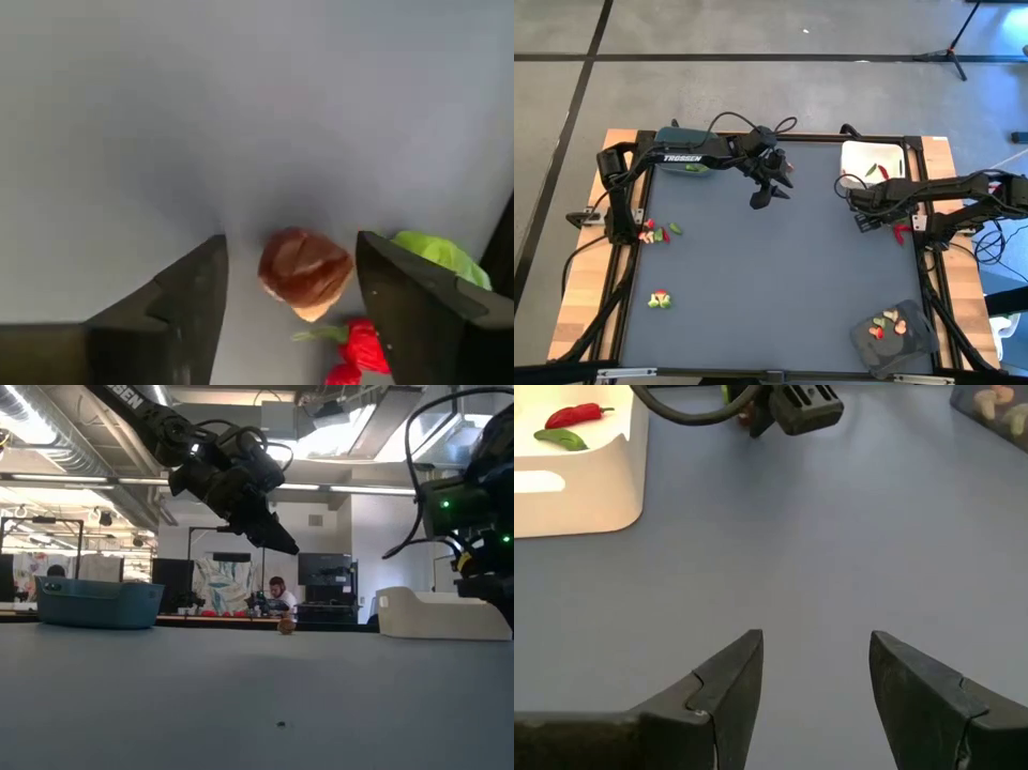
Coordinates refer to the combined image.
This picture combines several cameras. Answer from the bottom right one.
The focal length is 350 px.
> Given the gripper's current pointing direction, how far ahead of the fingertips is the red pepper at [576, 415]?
270 millimeters
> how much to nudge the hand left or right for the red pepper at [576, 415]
Left by 215 millimeters
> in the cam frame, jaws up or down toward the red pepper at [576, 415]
Up
